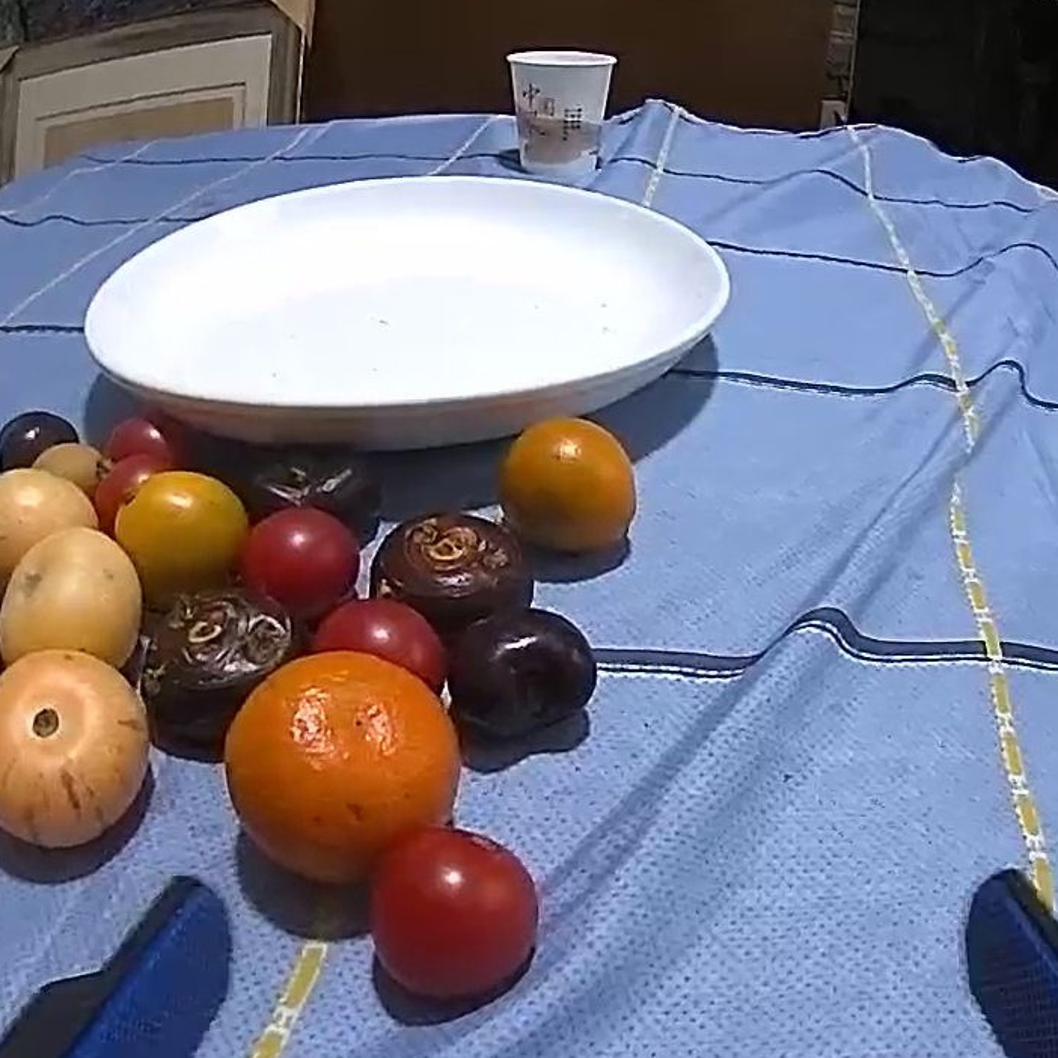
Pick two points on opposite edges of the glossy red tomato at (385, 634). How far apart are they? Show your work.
Physical size ≈ 2.9 cm
Edge pixels: (327, 615), (445, 655)
Size in the image = sqrt((445 - 327)^2 + (655 - 615)^2) = 125 px
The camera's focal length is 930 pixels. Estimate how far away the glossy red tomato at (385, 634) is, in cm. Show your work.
Depth = focal length * physical size / size in the image = 930 * 2.9 / 125 = 21.6 cm
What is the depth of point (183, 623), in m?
0.207
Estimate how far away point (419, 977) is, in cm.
15.3
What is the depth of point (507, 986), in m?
0.161
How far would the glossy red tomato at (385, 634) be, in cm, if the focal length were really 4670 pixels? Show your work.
Depth = focal length * physical size / size in the image = 4670 * 2.9 / 125 = 108.3 cm
